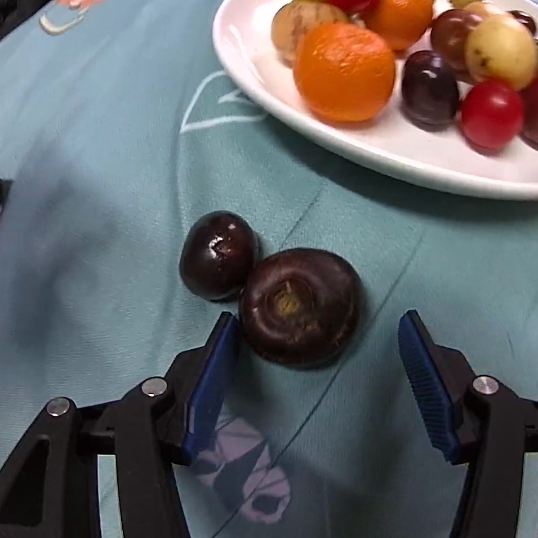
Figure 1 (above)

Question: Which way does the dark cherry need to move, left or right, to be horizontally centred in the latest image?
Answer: Left.

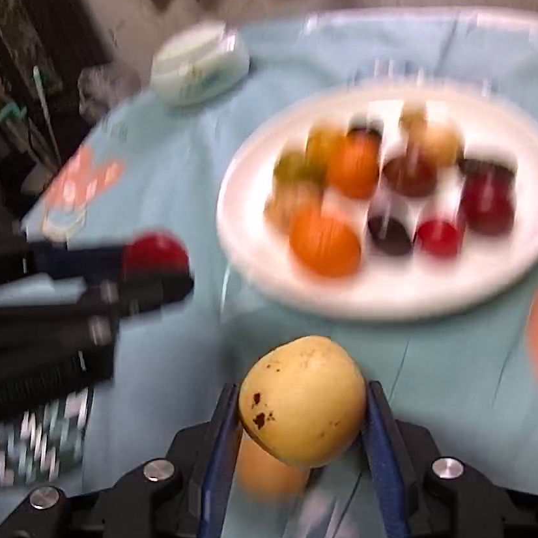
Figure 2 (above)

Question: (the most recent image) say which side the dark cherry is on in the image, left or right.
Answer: Right.

